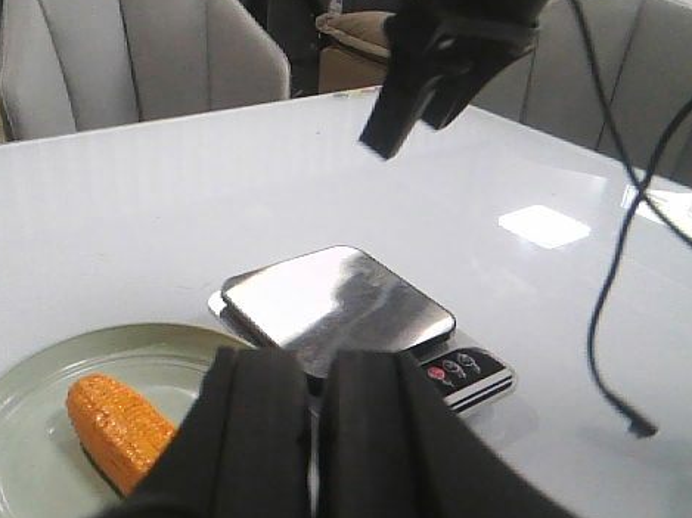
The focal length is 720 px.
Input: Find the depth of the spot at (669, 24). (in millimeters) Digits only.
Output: 1100
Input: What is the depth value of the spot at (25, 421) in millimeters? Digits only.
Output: 448
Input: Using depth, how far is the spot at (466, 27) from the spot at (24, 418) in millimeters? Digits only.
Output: 348
